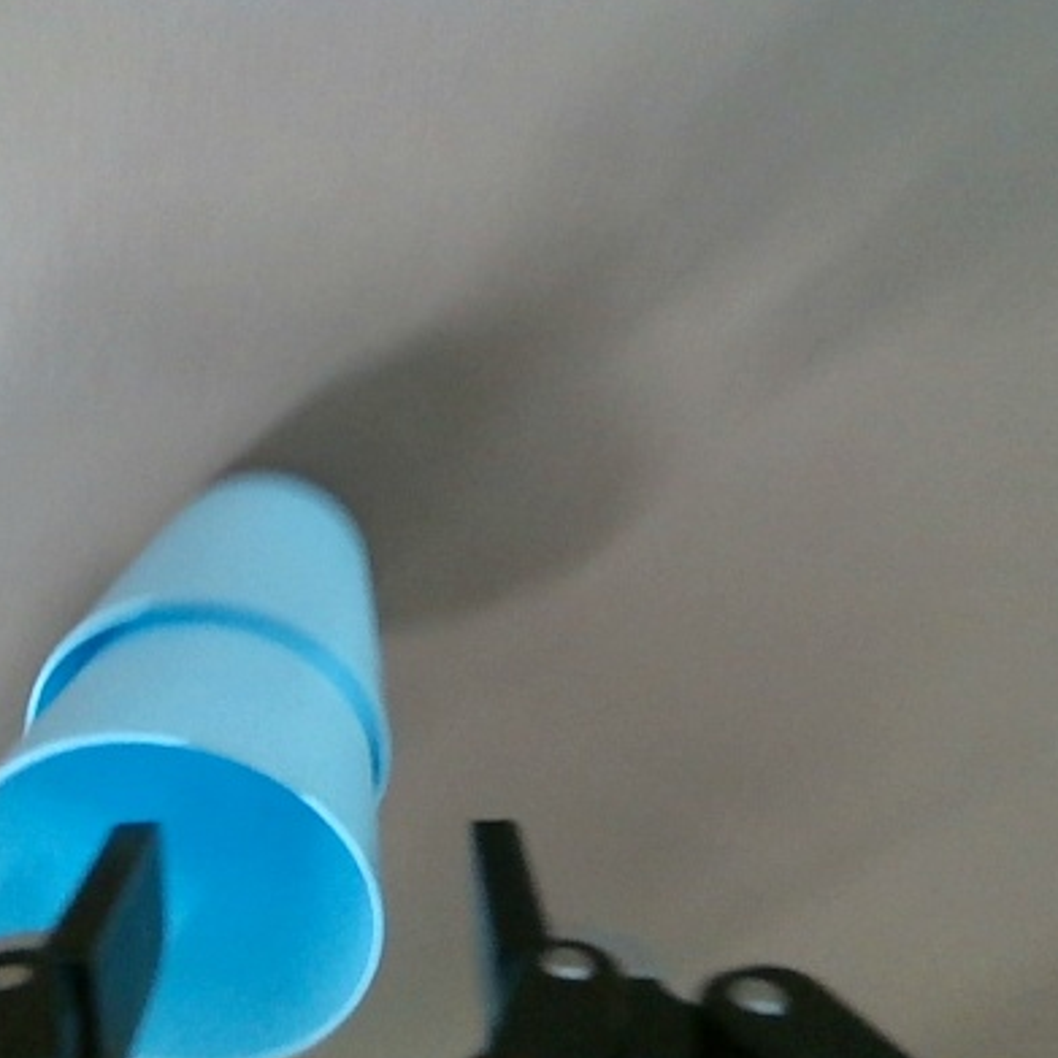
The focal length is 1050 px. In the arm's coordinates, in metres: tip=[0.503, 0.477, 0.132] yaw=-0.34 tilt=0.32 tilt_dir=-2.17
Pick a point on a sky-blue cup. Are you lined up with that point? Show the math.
Sky-blue cup: at (204, 913)
Where the gripper would land: (367, 584)
Error right in the picture ≈ -0.023 m
Error up in the picture ≈ -0.024 m
Picture right, in the arm's axes = (cos(yaw), sin(yaw)) = (cos(-0.34), sin(-0.34)) = (0.943, -0.333)
Picture up, in the arm's axes = (-sin(yaw), cos(yaw)) = (0.333, 0.943)
Move = error right · picture right + error up · picture up = -0.023 · (0.943, -0.333) + (-0.024) · (0.333, 0.943) = (-0.030, -0.015) m
New position = tip + move = (0.503, 0.477) + (-0.030, -0.015) = (0.473, 0.462) m
Distance to move = √((-0.030)² + (-0.015)²) = 0.034 m
Lined up (within 0.02 m)? 0.034 ≥ 0.02, so no
